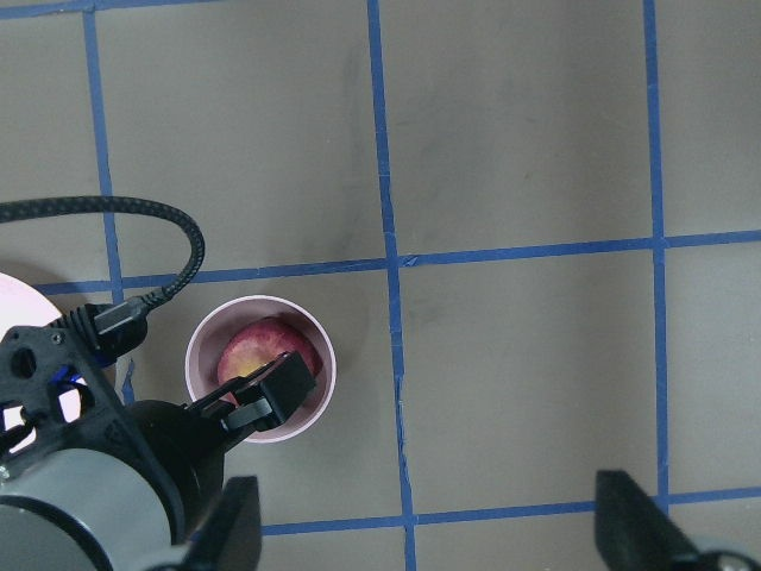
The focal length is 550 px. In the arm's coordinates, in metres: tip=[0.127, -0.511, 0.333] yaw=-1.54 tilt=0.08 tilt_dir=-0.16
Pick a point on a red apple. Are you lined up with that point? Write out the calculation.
Red apple: pixel (268, 338)
Where the gripper would land: (394, 342)
Offset right in the image ≈ -0.104 m
Offset up in the image ≈ 0.011 m
Image right, in the arm's axes = (cos(yaw), sin(yaw)) = (cos(-1.54), sin(-1.54)) = (0.031, -1.000)
Image up, in the arm's axes = (-sin(yaw), cos(yaw)) = (1.000, 0.031)
Move = offset right · image right + offset up · image up = -0.104 · (0.031, -1.000) + 0.011 · (1.000, 0.031) = (0.008, 0.104) m
Goal = tip + move = (0.127, -0.511) + (0.008, 0.104) = (0.135, -0.407) m
Distance to move = √(0.008² + 0.104²) = 0.104 m
Lined up (within 0.02 m)? 0.104 ≥ 0.02, so no
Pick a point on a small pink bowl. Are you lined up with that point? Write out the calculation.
Small pink bowl: pixel (218, 327)
Where the gripper would land: (394, 342)
Offset right in the image ≈ -0.147 m
Offset up in the image ≈ 0.019 m
Image right, in the arm's axes = (cos(yaw), sin(yaw)) = (cos(-1.54), sin(-1.54)) = (0.031, -1.000)
Image up, in the arm's axes = (-sin(yaw), cos(yaw)) = (1.000, 0.031)
Move = offset right · image right + offset up · image up = -0.147 · (0.031, -1.000) + 0.019 · (1.000, 0.031) = (0.014, 0.148) m
Goal = tip + move = (0.127, -0.511) + (0.014, 0.148) = (0.141, -0.363) m
Distance to move = √(0.014² + 0.148²) = 0.149 m
Lined up (within 0.02 m)? 0.149 ≥ 0.02, so no
